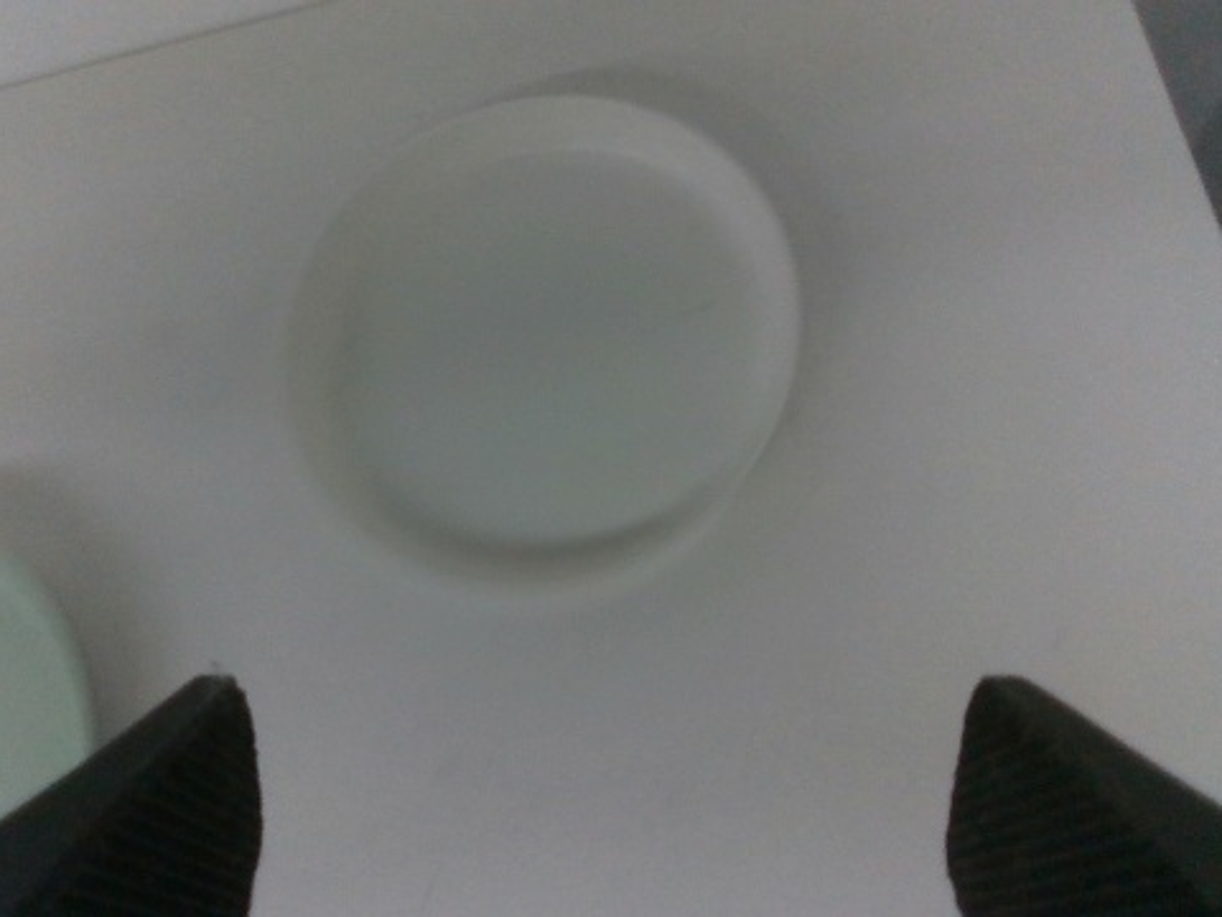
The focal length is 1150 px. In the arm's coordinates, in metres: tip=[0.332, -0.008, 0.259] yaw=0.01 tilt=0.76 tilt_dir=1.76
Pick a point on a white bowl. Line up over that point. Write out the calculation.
White bowl: at (548, 324)
Spot straight below the gripper: (701, 885)
Error right in the picture ~ -0.043 m
Error up in the picture ~ 0.190 m
Picture right, in the arm's axes = (cos(yaw), sin(yaw)) = (cos(0.01), sin(0.01)) = (1.000, 0.010)
Picture up, in the arm's axes = (-sin(yaw), cos(yaw)) = (-0.010, 1.000)
Move = error right * picture right + error up * picture up = -0.043 * (1.000, 0.010) + 0.190 * (-0.010, 1.000) = (-0.045, 0.190) m
Goal = tip + move = (0.332, -0.008) + (-0.045, 0.190) = (0.287, 0.182) m
Distance to move = sqrt((-0.045)**2 + 0.190**2) = 0.195 m
Lined up to begin with (within 0.02 m)? 0.195 >= 0.02, so no
